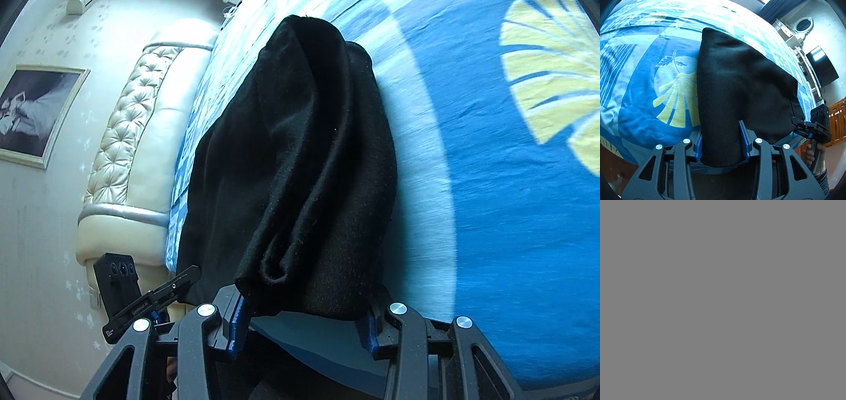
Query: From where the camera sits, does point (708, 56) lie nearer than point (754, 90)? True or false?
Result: True
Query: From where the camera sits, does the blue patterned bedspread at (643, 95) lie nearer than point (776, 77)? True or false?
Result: True
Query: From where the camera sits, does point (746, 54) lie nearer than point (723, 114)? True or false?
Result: False
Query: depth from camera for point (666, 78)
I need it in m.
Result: Around 0.135 m
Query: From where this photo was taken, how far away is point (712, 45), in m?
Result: Around 0.150 m
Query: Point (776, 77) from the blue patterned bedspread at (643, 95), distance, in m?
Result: Around 0.278 m
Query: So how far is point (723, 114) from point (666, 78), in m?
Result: Around 0.111 m
